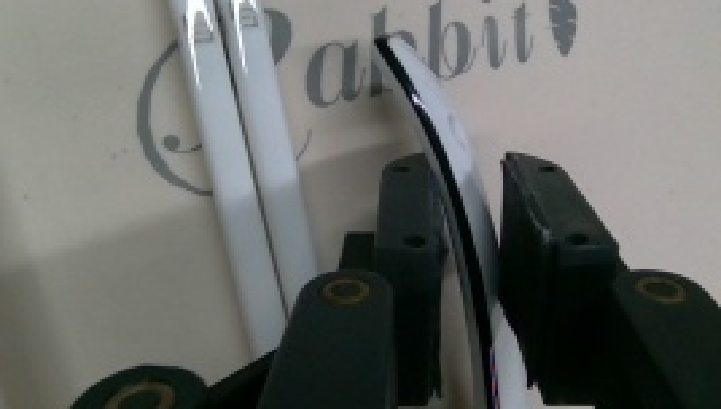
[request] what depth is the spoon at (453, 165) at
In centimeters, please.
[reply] 9.3 centimeters
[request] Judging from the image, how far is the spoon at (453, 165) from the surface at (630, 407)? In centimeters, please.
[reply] 4.4 centimeters
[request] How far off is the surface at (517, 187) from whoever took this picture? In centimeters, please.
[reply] 8.9 centimeters
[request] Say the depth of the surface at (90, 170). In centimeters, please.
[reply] 9.8 centimeters
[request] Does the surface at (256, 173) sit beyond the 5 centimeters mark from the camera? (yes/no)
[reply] yes
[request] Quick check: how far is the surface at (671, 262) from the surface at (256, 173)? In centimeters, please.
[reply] 9.9 centimeters
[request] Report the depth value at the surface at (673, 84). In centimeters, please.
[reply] 14.2 centimeters
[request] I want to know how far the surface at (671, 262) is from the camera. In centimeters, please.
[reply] 13.4 centimeters
